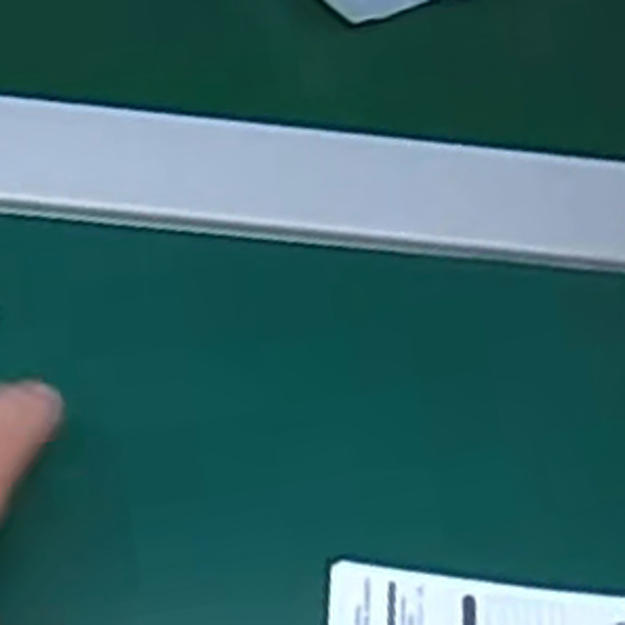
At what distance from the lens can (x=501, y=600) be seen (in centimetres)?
37.5

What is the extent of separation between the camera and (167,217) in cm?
43.6

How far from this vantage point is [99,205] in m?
0.429

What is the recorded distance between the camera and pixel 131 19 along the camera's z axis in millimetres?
539

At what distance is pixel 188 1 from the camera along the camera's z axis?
0.541m

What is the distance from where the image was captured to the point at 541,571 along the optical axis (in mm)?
512

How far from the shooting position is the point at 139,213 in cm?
43.3

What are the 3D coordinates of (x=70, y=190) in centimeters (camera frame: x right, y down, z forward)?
(-7.2, -3.6, 42.6)

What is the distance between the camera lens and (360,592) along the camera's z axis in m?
0.369

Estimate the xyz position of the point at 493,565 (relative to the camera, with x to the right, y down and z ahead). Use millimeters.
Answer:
(64, 88, 521)

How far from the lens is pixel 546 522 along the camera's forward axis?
51.6 centimetres

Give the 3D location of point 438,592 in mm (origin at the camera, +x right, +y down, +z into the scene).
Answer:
(32, 70, 373)
